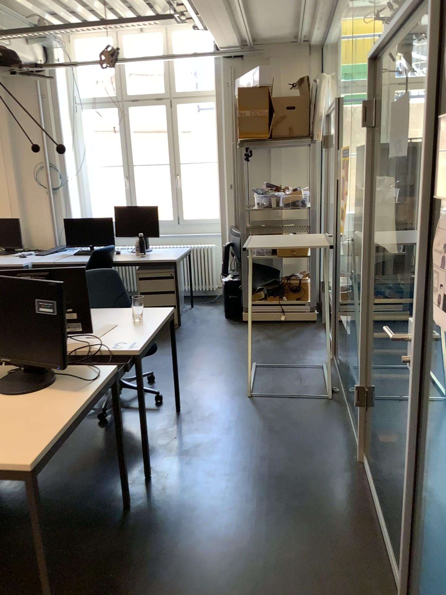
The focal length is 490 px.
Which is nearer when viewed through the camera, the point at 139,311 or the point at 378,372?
the point at 378,372

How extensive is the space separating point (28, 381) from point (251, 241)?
1695mm

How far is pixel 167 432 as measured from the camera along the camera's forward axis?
3117 mm

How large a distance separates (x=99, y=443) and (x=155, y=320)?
823 mm

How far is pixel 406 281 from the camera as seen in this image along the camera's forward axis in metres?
2.85

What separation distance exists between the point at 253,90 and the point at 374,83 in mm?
2499

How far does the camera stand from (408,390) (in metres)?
1.56

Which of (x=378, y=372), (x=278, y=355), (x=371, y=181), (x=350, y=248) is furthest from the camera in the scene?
(x=278, y=355)

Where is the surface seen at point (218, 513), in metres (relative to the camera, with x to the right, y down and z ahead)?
(-0.02, 1.06, 2.36)

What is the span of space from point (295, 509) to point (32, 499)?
4.21 ft

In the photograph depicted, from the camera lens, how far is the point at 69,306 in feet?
8.30

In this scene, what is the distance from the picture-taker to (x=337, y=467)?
8.80 ft

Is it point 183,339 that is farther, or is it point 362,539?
point 183,339

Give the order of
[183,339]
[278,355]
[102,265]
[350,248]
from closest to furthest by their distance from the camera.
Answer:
[102,265]
[350,248]
[278,355]
[183,339]

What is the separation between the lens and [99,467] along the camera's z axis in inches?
109

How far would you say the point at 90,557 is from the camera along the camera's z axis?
6.90 feet

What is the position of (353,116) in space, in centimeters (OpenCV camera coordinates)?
(102, -136, 384)

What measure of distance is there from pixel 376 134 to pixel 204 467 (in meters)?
1.94

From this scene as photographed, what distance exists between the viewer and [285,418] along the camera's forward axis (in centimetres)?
325

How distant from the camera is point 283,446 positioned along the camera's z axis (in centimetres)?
291

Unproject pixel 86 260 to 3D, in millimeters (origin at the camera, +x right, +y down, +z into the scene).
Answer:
(-729, -164, 2641)

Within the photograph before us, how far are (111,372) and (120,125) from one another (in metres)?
1.24

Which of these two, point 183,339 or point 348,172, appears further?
point 183,339
